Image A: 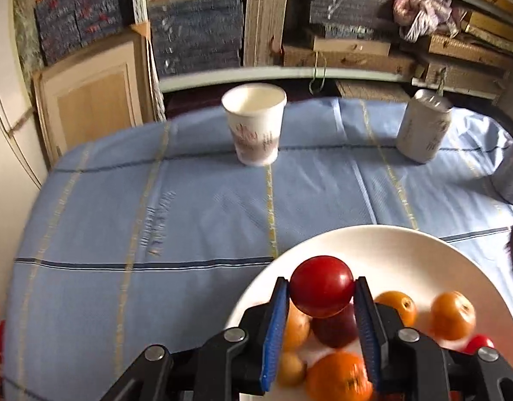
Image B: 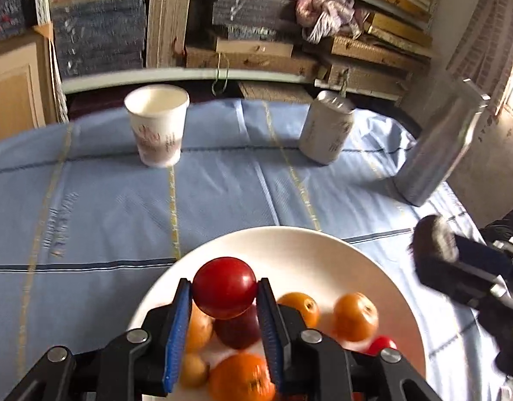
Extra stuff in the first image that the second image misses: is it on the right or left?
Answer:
left
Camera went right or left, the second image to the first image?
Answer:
left
